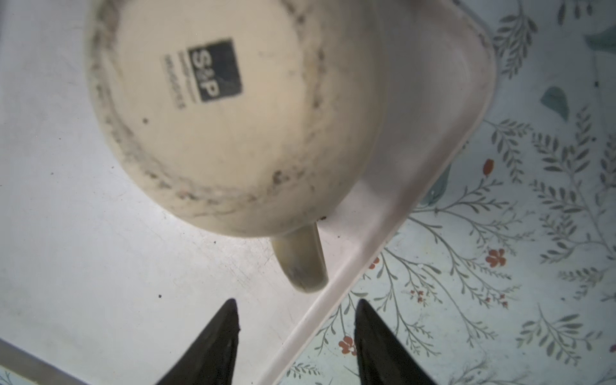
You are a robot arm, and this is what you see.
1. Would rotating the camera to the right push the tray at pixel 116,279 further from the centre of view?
yes
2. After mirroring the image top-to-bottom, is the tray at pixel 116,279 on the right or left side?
left
